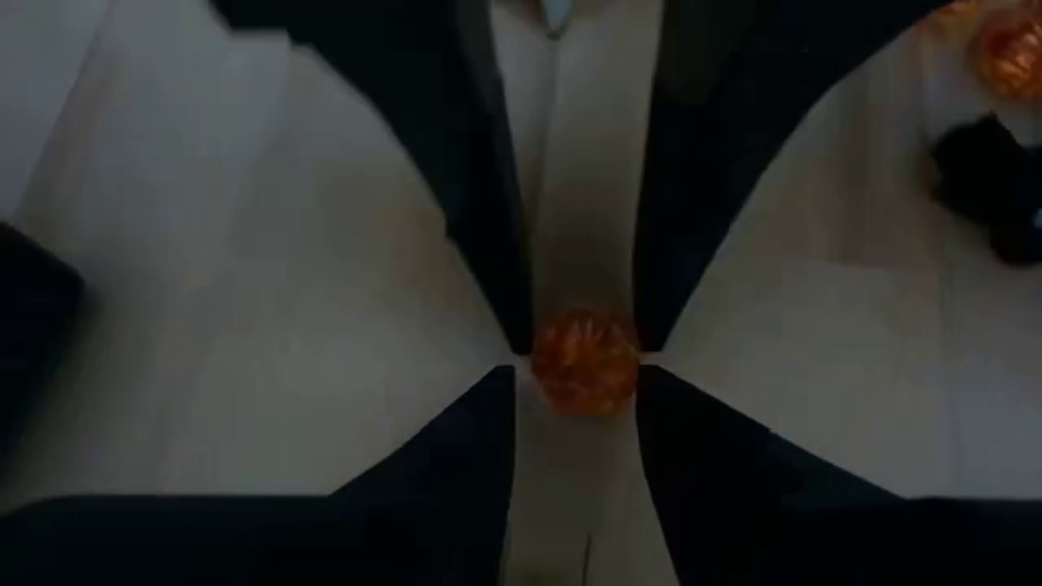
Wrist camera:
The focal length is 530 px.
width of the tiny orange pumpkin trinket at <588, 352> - 2 cm.
